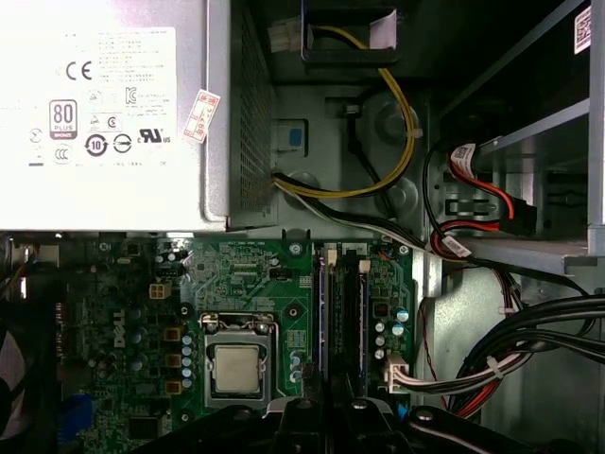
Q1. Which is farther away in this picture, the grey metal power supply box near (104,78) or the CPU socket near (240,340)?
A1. The CPU socket.

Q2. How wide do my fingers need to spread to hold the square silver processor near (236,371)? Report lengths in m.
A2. Approximately 0.031 m.

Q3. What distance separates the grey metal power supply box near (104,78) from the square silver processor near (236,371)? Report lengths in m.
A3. Approximately 0.198 m.

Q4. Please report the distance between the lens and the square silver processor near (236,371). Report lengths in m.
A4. Approximately 0.251 m.

